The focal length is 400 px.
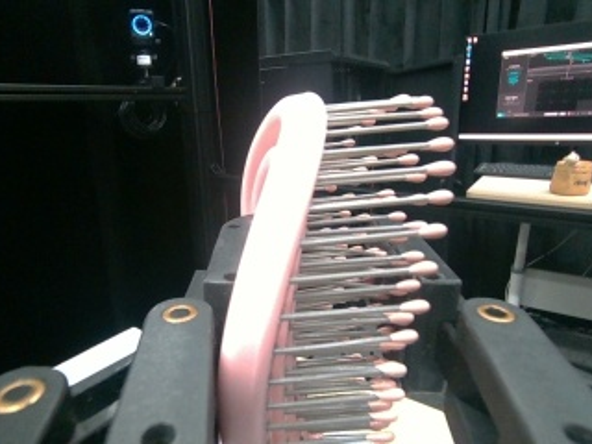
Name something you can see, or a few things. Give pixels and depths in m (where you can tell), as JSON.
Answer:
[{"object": "hairbrush", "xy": [285, 278]}, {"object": "lit computer monitor", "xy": [557, 87], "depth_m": 1.288}]

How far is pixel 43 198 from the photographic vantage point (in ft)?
3.515

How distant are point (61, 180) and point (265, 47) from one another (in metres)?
1.409

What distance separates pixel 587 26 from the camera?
4.007ft

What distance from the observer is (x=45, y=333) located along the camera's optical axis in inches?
44.53

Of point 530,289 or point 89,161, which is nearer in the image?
point 89,161

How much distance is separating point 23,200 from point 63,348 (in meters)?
0.469

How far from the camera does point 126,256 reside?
1.321 meters

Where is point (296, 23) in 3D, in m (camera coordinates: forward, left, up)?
(2.032, -0.003, 1.007)

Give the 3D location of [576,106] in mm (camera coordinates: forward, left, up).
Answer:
(1276, -866, 358)

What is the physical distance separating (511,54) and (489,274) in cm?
89.5

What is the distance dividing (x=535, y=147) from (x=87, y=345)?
5.526 ft

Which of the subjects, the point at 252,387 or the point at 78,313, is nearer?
the point at 252,387

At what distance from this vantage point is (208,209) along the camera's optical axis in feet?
4.620

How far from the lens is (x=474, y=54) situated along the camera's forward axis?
4.512 ft

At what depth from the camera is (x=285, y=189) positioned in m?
0.069

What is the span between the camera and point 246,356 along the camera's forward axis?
6.3 cm

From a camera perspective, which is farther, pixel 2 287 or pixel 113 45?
pixel 113 45
